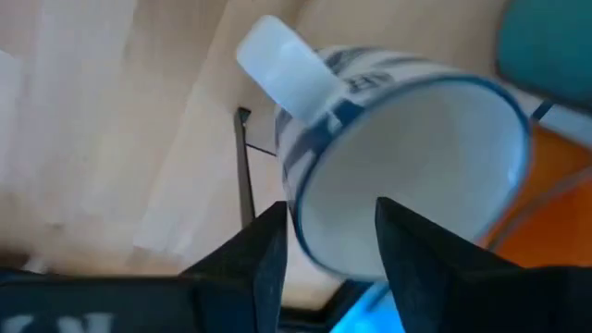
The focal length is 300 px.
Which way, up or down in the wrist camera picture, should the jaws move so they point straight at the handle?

Up.

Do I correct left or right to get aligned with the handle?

Left.

